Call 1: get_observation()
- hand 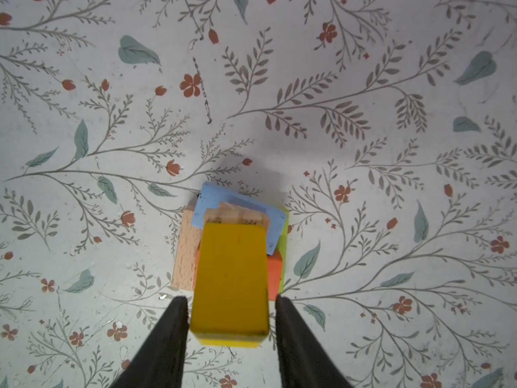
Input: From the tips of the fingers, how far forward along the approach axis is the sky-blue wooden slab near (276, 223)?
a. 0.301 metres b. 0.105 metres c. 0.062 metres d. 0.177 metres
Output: c.
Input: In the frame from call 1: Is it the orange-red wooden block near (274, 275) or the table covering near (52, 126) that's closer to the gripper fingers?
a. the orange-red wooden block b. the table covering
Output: a.
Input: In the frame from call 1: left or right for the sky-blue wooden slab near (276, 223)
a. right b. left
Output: a.
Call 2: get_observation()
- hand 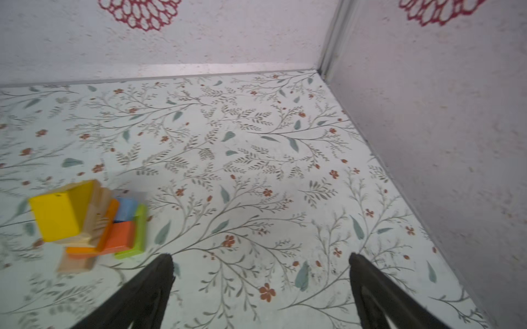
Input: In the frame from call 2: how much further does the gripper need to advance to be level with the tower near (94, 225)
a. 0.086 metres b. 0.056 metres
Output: a.
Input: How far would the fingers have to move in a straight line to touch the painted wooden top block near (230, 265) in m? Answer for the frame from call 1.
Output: 0.019 metres
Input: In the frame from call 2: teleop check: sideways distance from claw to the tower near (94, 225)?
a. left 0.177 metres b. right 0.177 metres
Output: a.
